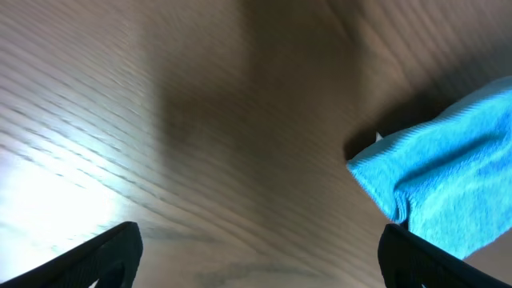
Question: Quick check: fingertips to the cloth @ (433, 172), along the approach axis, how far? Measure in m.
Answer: 0.140

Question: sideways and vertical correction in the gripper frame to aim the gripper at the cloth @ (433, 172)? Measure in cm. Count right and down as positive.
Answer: [+16.8, +6.1]

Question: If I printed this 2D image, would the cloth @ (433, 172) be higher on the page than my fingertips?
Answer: yes

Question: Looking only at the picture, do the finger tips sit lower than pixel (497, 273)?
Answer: no

